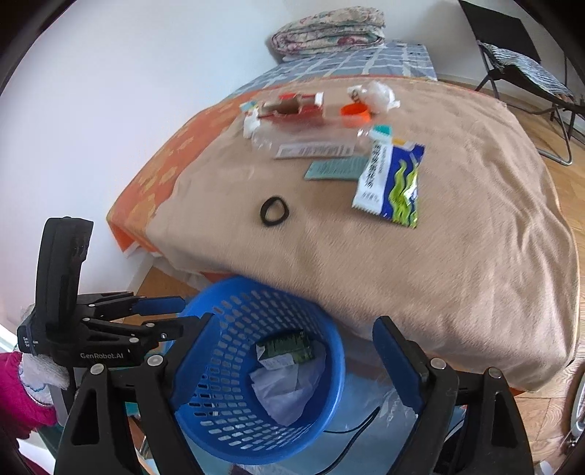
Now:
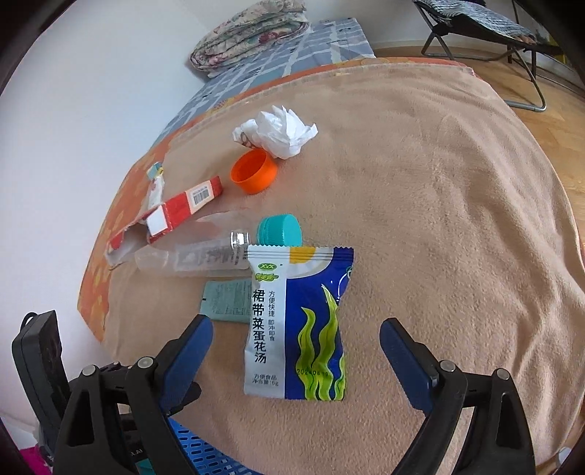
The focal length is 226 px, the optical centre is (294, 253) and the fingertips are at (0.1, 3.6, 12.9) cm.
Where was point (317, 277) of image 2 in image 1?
[407, 151]
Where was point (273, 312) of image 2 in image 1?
[384, 156]
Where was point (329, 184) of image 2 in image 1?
[405, 132]
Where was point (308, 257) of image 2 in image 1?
[401, 144]
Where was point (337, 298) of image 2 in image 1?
[418, 162]
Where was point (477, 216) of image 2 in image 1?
[488, 165]
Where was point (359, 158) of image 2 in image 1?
[423, 125]
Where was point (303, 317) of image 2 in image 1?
[399, 165]
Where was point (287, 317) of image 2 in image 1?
[392, 161]
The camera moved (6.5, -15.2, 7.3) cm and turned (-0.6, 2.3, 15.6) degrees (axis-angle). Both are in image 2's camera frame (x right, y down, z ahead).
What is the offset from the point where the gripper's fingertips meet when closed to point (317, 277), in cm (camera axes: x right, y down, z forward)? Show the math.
In image 1: (407, 151)
Lens distortion: too large to triangulate
Depth by eye: about 12.9 cm
Right of the camera = (x - centre x) * depth / focal length = (317 - 294) * 12.9 / 226 = 1.3 cm
Down from the camera = (y - centre y) * depth / focal length = (277 - 253) * 12.9 / 226 = 1.4 cm
From the fingertips = (right, down, depth) - fingertips = (1.3, 1.4, 12.9) - (0.1, 3.6, 12.9) = (1.2, -2.2, 0.0) cm
Is that point where the fingertips would close? no
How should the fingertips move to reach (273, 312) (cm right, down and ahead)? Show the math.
In image 1: (384, 156)
Lens distortion: too large to triangulate
Depth by eye: about 12.7 cm
Right of the camera = (x - centre x) * depth / focal length = (273 - 294) * 12.7 / 226 = -1.2 cm
Down from the camera = (y - centre y) * depth / focal length = (312 - 253) * 12.7 / 226 = 3.3 cm
From the fingertips = (right, down, depth) - fingertips = (-1.2, 3.3, 12.7) - (0.1, 3.6, 12.9) = (-1.3, -0.3, -0.2) cm
Is that point where the fingertips would close? yes
